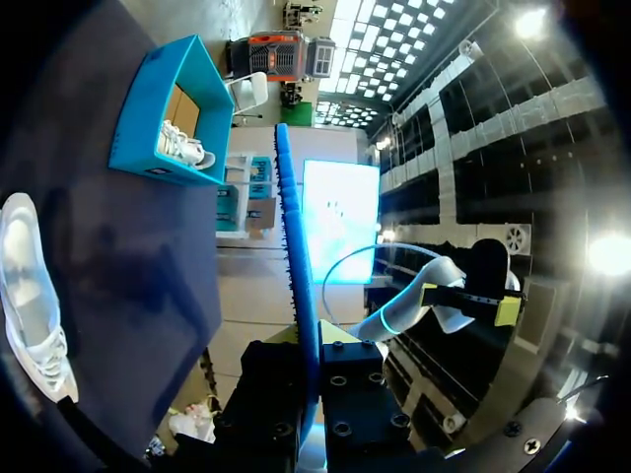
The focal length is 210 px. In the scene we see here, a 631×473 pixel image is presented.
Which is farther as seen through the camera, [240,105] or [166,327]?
[240,105]

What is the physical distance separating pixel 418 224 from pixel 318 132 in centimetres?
406.6

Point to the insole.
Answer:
(296, 246)

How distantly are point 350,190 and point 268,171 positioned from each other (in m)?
0.775

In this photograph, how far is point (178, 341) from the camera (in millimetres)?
519

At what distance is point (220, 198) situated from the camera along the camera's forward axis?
1786 mm

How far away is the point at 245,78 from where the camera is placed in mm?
1426

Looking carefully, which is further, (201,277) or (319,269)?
(319,269)

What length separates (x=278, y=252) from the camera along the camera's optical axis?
7.106ft

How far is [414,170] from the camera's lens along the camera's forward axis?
521.5cm

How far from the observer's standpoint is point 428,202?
4781 mm

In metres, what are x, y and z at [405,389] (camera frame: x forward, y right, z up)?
(4.577, 2.726, -4.392)

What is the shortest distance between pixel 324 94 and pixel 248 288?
675.7cm

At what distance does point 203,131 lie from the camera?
570 millimetres

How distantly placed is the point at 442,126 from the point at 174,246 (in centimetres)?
577.6

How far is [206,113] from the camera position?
562mm

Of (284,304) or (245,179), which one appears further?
(284,304)

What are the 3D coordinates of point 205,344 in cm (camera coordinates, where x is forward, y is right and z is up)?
(72.4, -46.0, -43.8)
